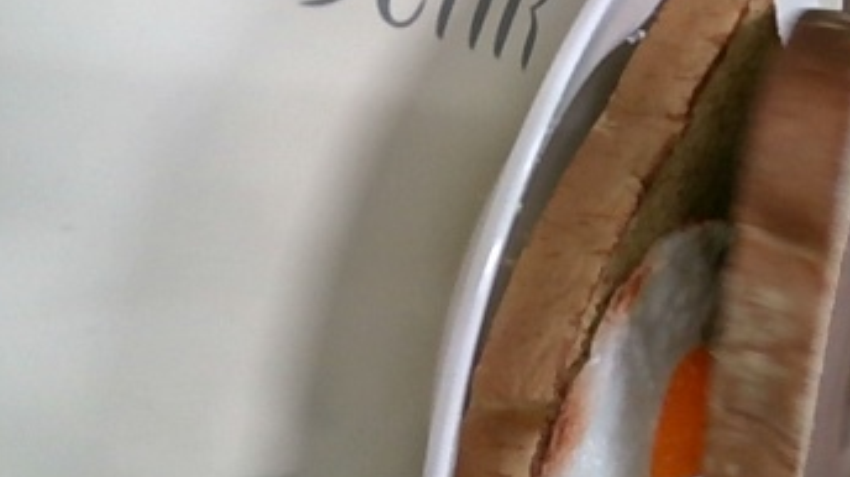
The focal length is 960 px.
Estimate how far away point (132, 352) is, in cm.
12.7
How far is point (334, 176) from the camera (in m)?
0.16
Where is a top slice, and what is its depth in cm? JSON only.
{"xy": [791, 270], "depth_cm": 16.7}
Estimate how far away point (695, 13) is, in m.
0.20
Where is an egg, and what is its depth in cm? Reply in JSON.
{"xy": [643, 367], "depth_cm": 19.8}
